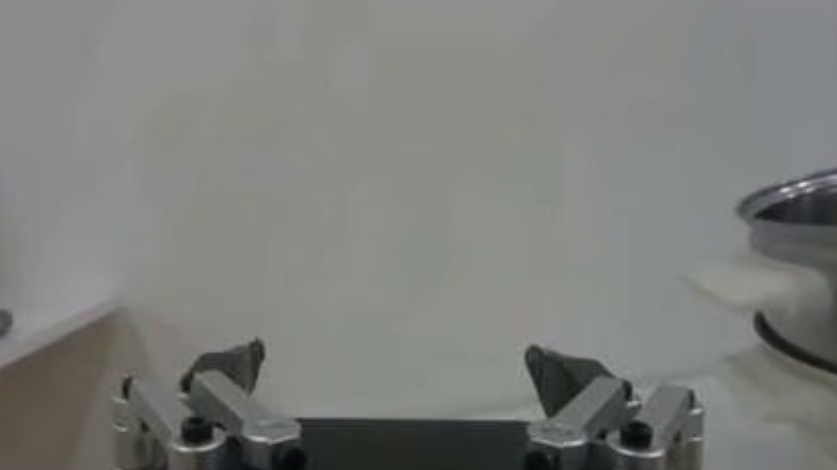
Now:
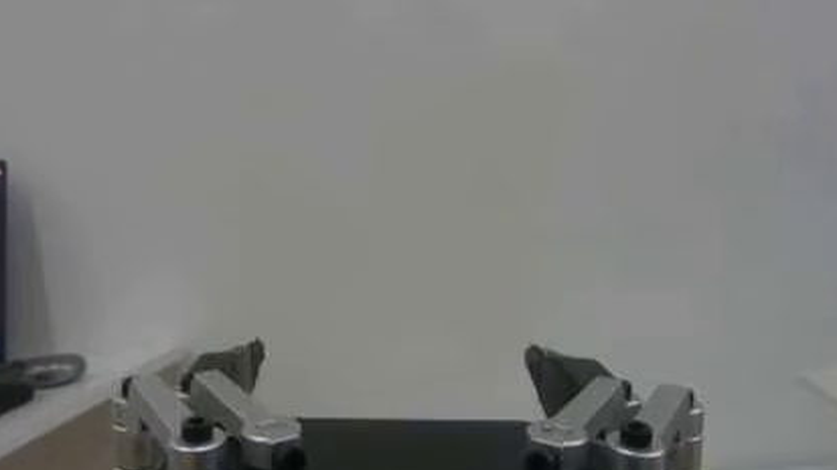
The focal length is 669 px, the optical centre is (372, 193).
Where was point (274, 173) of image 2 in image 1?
[197, 120]
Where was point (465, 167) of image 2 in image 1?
[386, 106]
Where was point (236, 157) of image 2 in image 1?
[157, 106]
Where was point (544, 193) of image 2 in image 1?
[463, 129]
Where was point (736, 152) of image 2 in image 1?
[644, 82]
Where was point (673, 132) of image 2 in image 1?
[585, 65]
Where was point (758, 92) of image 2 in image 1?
[664, 22]
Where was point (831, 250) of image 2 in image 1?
[733, 172]
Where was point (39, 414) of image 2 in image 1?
out of view
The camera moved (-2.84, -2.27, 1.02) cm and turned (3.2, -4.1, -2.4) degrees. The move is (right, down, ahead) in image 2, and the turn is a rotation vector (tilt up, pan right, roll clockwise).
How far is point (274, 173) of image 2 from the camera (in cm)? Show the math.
Match in image 1: (197, 120)
Lens distortion: small
With the camera's turn undone = (197, 120) rotated by (-3.2, 4.1, 2.4) degrees = (250, 152)
Disparity in x = 250 - 274 = -24 px
Pixels from centre = 250 - 372 = -122 px
Depth = (focal length * move right - pixels from centre * move ahead) / disparity = (669 * (-2.84) - (-122) * 1.02) / (-24) = (-1899.96 - (-124.44)) / (-24) = -1775.52 / (-24) = 74.0 cm
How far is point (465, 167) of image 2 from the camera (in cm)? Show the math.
Match in image 1: (386, 106)
Lens distortion: small
With the camera's turn undone = (386, 106) rotated by (-3.2, 4.1, 2.4) degrees = (437, 145)
Disparity in x = 437 - 465 = -28 px
Pixels from centre = 437 - 372 = 65 px
Depth = (focal length * move right - pixels from centre * move ahead) / disparity = (669 * (-2.84) - 65 * 1.02) / (-28) = (-1899.96 - 66.3) / (-28) = -1966.26 / (-28) = 70.2 cm
